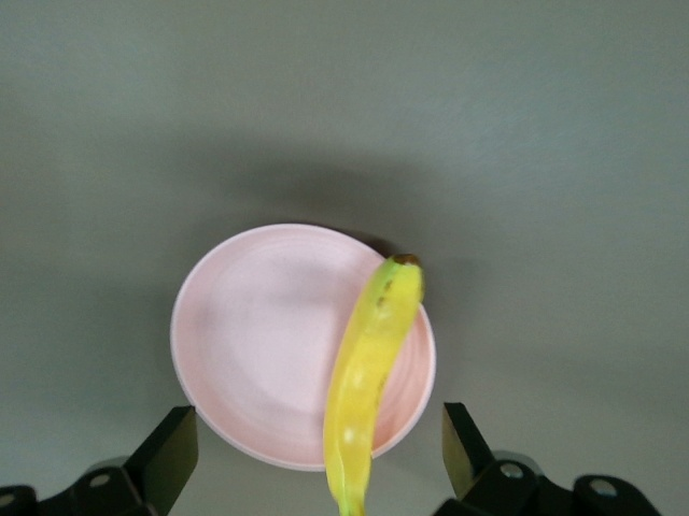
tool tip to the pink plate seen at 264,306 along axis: 15.4 cm
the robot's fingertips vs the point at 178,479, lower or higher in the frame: higher
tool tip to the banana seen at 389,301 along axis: 7.2 cm
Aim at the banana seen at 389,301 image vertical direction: up
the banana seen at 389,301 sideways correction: 3.5 cm to the right
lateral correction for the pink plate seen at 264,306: left
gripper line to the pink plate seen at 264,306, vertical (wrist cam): 0.6 cm up
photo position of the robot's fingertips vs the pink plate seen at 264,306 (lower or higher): lower
